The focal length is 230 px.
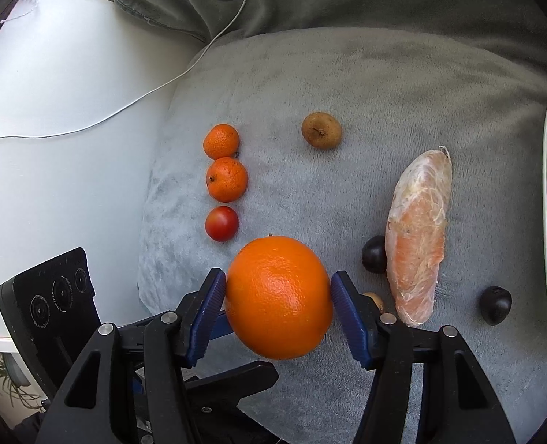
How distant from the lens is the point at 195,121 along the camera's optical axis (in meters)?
0.261

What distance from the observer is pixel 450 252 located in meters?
0.107

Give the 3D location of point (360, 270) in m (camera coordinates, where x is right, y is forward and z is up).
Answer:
(0.059, 0.143, -0.033)

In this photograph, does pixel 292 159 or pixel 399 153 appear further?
pixel 292 159

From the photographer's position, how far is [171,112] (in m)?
0.306

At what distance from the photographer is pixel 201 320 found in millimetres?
80

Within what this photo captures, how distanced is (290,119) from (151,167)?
275 millimetres

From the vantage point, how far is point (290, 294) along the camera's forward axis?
4.10 inches

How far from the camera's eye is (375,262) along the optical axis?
124mm

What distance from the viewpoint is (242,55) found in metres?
0.214

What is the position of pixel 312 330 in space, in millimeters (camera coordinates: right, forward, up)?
(19, 104, -56)

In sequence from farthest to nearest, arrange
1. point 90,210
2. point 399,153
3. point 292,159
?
point 90,210 > point 292,159 > point 399,153

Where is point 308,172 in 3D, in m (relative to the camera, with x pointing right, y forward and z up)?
(0.027, 0.168, 0.038)

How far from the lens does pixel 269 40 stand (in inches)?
7.51

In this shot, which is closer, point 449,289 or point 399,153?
point 449,289

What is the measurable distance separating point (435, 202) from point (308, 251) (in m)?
0.076

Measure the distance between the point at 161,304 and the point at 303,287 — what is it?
0.959 ft

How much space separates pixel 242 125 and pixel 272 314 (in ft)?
0.594

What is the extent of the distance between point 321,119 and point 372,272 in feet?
0.346

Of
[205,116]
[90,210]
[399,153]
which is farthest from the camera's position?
[90,210]

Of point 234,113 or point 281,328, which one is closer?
point 281,328

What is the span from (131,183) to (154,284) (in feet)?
0.575

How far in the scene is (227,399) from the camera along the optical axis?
0.080 m
